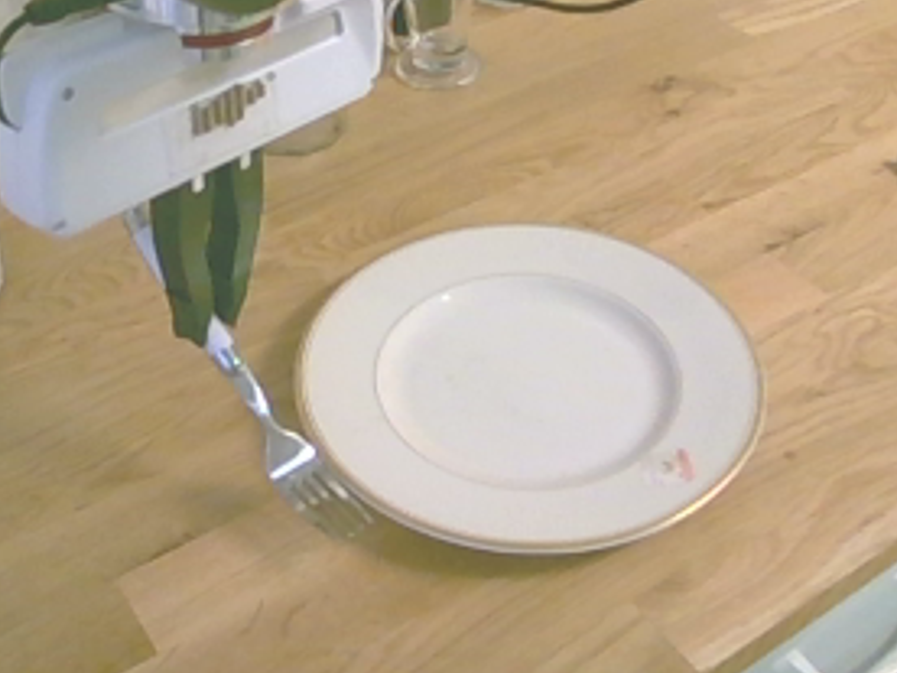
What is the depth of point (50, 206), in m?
0.503
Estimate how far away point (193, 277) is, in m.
0.598
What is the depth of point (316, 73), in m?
0.594
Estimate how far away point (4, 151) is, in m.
0.501
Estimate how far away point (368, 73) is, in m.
0.622
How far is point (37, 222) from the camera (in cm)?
50.5
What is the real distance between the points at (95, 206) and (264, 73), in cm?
9.9
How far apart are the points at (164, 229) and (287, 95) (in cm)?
8.5
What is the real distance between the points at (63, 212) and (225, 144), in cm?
8.5
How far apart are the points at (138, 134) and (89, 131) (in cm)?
2.5
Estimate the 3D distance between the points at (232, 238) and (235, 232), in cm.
0.3
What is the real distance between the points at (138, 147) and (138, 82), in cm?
2.8
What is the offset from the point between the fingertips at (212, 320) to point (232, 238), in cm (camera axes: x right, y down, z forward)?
1.4, -4.1, -2.9
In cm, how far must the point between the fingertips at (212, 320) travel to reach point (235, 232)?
5.5
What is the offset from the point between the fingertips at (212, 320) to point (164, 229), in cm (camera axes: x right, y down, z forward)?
-1.6, -4.6, -4.2
